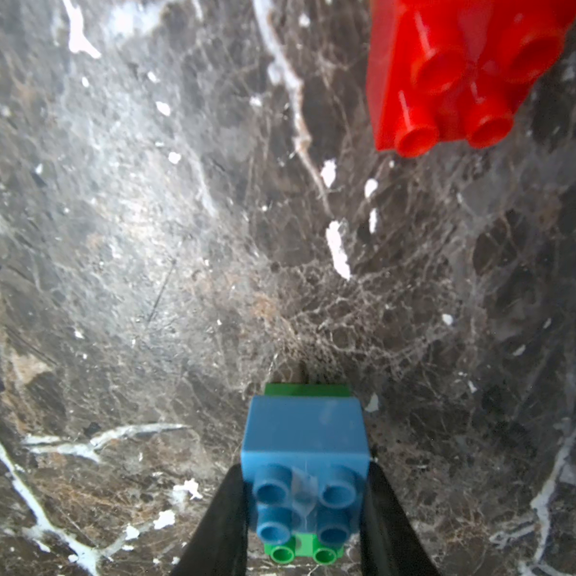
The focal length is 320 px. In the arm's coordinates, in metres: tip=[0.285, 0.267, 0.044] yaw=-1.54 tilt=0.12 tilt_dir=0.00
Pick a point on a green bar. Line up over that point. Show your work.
Green bar: pixel (282, 387)
Going straight down, the gripper lands at: (300, 480)
Gap right in the image ≈ -0.007 m
Gap up in the image ≈ 0.009 m
Image right, in the arm's axes = (cos(yaw), sin(yaw)) = (cos(-1.54), sin(-1.54)) = (0.031, -1.000)
Image up, in the arm's axes = (-sin(yaw), cos(yaw)) = (1.000, 0.031)
Move = gap right × image right + gap up × image up = -0.007 × (0.031, -1.000) + 0.009 × (1.000, 0.031) = (0.009, 0.007) m
Goal = tip + move = (0.285, 0.267) + (0.009, 0.007) = (0.294, 0.274) m
Distance to move = √(0.009² + 0.007²) = 0.011 m
Already lined up (within 0.02 m)? 0.011 < 0.02, so yes
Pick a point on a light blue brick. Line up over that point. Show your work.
Light blue brick: pixel (304, 445)
Going straight down, the gripper lands at: (300, 480)
Gap right in the image ≈ 0.001 m
Gap up in the image ≈ 0.018 m
Image right, in the arm's axes = (cos(yaw), sin(yaw)) = (cos(-1.54), sin(-1.54)) = (0.031, -1.000)
Image up, in the arm's axes = (-sin(yaw), cos(yaw)) = (1.000, 0.031)
Move = gap right × image right + gap up × image up = 0.001 × (0.031, -1.000) + 0.018 × (1.000, 0.031) = (0.018, 0.000) m
Goal = tip + move = (0.285, 0.267) + (0.018, 0.000) = (0.303, 0.267) m
Distance to move = √(0.018² + 0.000²) = 0.018 m
Already lined up (within 0.02 m)? 0.018 < 0.02, so yes
